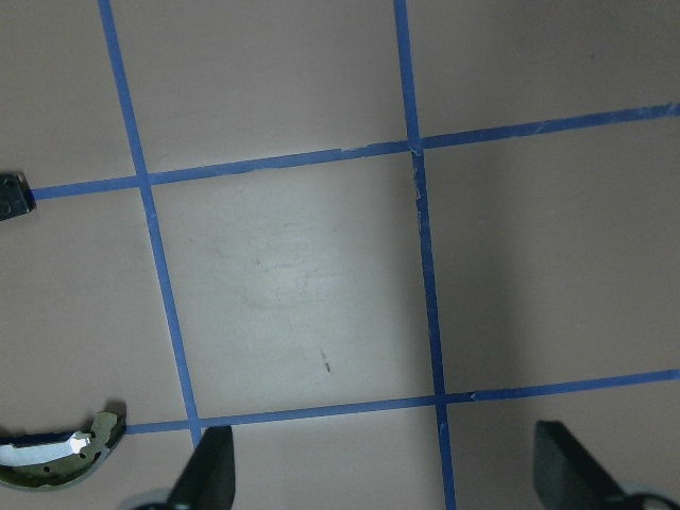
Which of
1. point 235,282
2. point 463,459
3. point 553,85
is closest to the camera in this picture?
point 553,85

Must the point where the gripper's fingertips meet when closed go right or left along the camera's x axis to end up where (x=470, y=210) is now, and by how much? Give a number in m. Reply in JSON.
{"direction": "right", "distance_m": 0.098}

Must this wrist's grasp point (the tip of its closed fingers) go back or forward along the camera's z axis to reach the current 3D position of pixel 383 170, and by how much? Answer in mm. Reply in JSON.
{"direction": "forward", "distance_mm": 264}

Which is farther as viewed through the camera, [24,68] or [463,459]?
[463,459]

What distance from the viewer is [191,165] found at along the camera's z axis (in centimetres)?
42.9

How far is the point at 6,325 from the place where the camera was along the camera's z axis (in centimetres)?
46.8

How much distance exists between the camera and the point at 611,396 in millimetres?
461

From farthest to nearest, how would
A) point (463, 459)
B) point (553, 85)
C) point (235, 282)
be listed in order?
point (463, 459), point (235, 282), point (553, 85)

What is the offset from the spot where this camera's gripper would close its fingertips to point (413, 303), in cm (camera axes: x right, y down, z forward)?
(5.2, -1.5, 28.8)

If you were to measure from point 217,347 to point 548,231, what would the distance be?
12.56 inches

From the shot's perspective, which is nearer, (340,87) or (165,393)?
(340,87)

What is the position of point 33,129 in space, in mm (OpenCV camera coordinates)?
(-269, -111, 427)

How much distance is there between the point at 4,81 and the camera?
41.9 cm

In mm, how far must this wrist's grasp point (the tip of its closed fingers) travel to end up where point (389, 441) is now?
343

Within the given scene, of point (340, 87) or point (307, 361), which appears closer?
point (340, 87)

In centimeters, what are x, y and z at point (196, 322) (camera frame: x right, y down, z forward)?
(-13.7, 6.1, 46.0)

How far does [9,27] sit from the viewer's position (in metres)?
0.409

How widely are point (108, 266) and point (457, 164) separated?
32.6cm

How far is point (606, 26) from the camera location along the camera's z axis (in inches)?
15.45

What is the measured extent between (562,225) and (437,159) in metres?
0.124

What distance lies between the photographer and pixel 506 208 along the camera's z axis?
0.427 m

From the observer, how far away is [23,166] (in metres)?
0.434

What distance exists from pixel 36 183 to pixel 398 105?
0.326 metres

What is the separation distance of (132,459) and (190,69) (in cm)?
37.9

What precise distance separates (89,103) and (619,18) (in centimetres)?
44.2

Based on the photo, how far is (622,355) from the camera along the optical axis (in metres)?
0.452

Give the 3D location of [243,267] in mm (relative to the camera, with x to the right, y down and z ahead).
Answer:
(-90, 9, 447)
